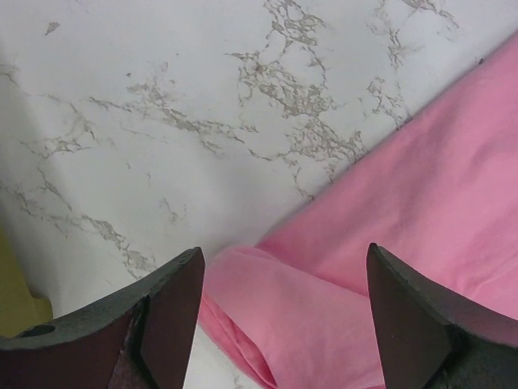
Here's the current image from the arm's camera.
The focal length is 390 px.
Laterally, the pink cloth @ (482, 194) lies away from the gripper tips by 128 mm right.
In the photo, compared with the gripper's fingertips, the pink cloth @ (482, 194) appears higher.
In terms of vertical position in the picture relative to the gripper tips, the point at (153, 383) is further down.
